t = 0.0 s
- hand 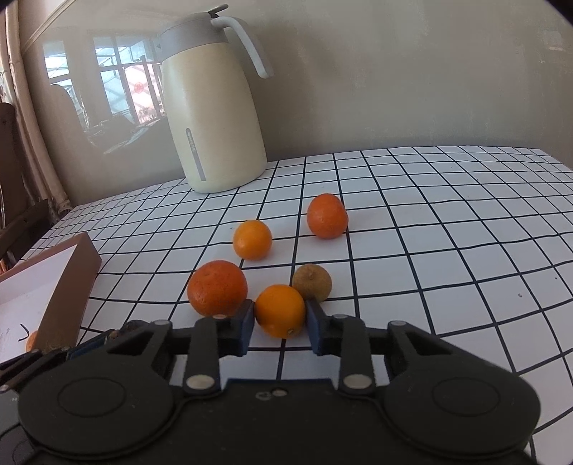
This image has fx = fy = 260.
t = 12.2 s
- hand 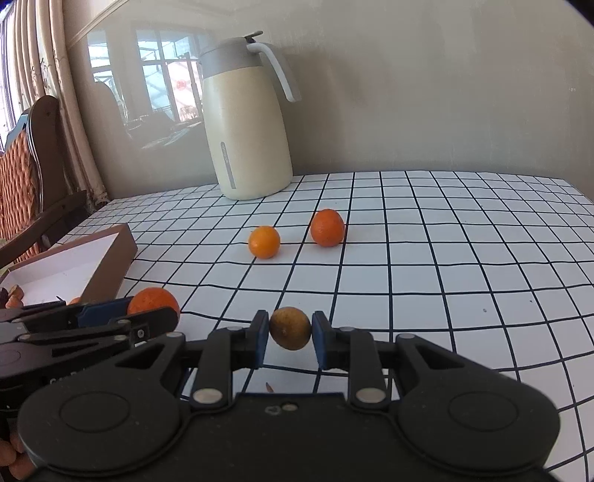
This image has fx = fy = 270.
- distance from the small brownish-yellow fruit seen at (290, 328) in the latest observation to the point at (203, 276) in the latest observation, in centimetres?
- Roughly 18.4 cm.
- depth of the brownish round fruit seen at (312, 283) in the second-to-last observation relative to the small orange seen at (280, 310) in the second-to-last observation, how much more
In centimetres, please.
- Roughly 3.4 cm.
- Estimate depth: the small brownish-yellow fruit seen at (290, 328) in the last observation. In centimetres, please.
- Roughly 12.6 cm.
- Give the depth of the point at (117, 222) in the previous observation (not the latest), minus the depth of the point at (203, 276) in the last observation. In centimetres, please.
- 9.3 cm.
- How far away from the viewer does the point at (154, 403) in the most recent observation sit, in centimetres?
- Roughly 4.9 cm.
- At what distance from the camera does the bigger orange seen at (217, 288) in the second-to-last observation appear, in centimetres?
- Roughly 16.4 cm.
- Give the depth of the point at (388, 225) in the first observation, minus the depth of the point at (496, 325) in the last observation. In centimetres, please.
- 7.1 cm.
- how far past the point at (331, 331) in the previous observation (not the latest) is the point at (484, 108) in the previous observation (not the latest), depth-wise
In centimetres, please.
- Roughly 24.3 cm.
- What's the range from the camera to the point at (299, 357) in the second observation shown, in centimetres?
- Roughly 18.2 cm.
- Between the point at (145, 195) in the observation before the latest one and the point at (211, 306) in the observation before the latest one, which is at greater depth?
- The point at (145, 195) in the observation before the latest one.
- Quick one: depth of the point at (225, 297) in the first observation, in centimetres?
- Roughly 16.5 cm.
